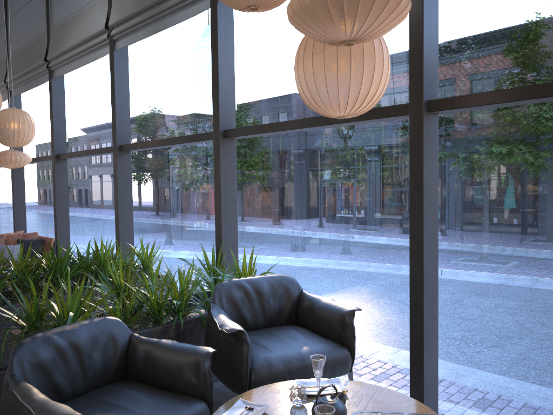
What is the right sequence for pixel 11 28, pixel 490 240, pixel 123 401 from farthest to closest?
pixel 11 28
pixel 490 240
pixel 123 401

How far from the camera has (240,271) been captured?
400cm

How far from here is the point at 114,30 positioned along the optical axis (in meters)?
5.81

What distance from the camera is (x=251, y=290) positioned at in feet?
11.7

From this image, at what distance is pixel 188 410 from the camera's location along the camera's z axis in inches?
98.8

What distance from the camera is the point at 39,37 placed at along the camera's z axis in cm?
766

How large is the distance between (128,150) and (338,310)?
3635 mm

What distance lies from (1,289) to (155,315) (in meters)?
1.60

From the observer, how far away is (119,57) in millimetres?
5940

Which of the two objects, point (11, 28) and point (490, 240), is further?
point (11, 28)

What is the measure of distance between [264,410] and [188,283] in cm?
164

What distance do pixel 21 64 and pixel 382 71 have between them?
26.0ft

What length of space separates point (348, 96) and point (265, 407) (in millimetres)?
1525

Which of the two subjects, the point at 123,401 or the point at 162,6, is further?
the point at 162,6

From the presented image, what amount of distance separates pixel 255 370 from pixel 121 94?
4304mm

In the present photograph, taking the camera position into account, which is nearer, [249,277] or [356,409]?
[356,409]

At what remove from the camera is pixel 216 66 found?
4457 mm

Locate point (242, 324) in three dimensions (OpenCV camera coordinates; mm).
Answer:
(-252, 860, 3521)

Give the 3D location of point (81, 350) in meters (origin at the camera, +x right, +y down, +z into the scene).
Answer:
(-1.09, 0.80, 2.67)

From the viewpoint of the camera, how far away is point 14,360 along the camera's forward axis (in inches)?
93.8

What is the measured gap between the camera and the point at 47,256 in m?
4.50

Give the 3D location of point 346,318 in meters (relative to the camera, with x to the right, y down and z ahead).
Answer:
(0.47, 0.75, 3.24)

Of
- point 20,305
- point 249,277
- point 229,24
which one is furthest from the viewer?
point 229,24
